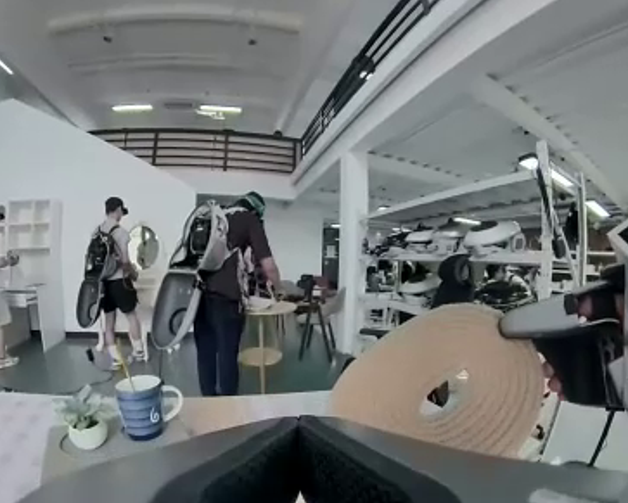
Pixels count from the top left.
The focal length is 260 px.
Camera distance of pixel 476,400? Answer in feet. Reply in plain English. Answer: Roughly 0.6 feet from the viewpoint.
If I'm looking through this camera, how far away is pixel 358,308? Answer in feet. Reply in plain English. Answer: Estimated at 9.3 feet.
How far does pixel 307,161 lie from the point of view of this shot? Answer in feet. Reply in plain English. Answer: Around 13.5 feet.
